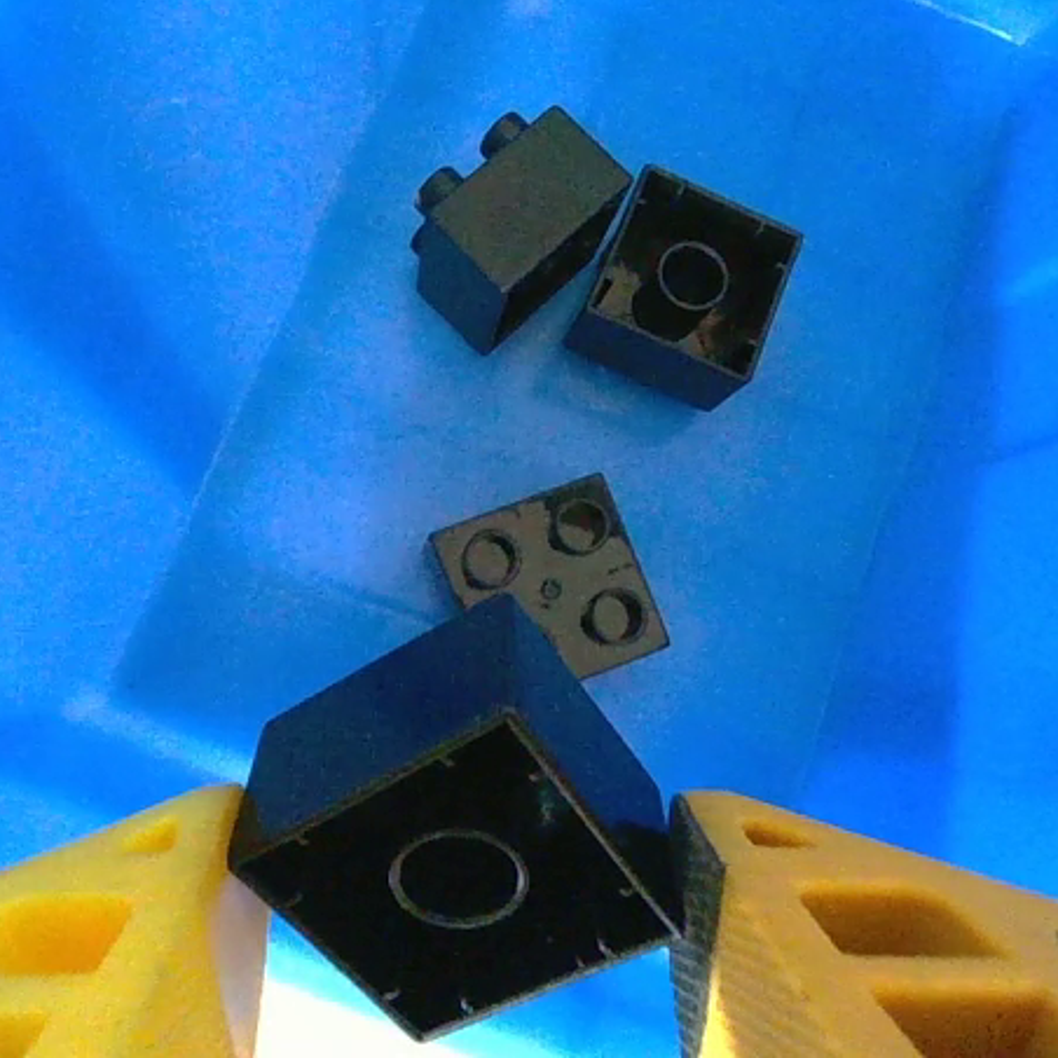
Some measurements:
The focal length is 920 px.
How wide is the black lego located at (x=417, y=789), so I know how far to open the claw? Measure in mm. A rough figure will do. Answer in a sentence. It measures about 36 mm.
